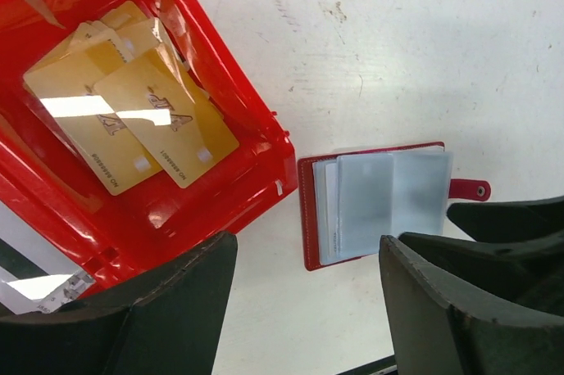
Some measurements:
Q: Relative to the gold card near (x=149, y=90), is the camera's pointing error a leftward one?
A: No
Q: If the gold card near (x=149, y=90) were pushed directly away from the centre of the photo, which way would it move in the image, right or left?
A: Left
